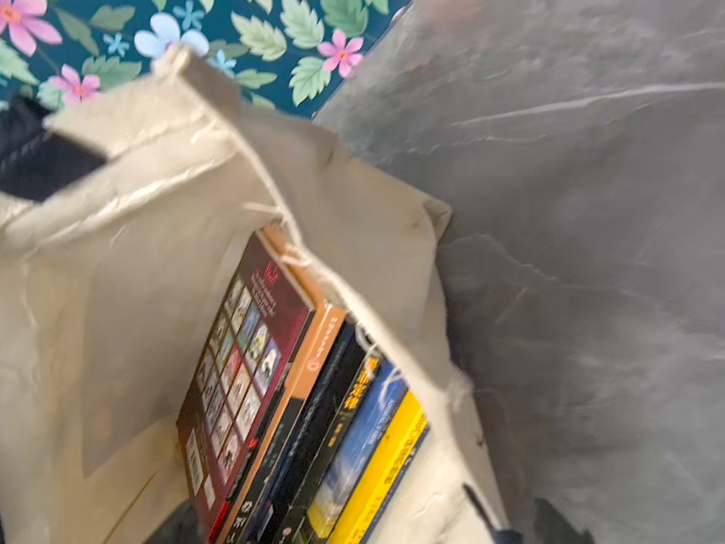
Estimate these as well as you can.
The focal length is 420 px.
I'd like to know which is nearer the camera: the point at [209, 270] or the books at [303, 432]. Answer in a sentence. It's the books at [303, 432].
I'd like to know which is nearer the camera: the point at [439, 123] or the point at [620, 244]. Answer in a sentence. It's the point at [620, 244].
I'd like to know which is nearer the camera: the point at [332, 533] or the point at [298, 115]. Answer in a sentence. It's the point at [332, 533].
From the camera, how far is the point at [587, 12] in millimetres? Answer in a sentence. The camera is 294 mm from the point at [587, 12].
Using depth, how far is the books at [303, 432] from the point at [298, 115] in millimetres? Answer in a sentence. My estimate is 463 mm.
